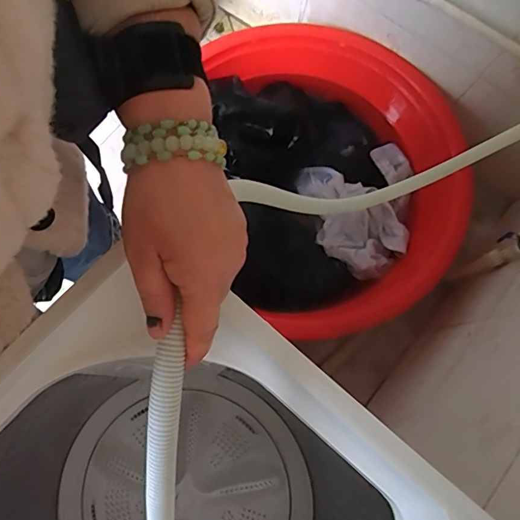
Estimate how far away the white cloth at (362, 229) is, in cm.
112.0
